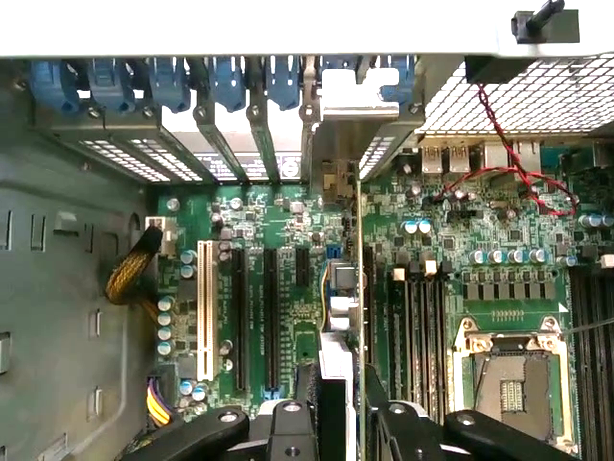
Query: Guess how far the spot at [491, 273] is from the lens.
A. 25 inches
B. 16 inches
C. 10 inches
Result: C
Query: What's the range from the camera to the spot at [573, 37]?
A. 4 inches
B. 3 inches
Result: A
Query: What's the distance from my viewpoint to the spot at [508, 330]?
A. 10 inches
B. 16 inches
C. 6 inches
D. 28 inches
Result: A
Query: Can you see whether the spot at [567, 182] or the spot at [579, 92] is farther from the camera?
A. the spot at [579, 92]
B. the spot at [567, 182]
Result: B
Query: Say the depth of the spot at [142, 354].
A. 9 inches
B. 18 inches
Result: A
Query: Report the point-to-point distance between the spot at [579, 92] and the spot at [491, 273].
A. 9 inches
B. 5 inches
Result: B
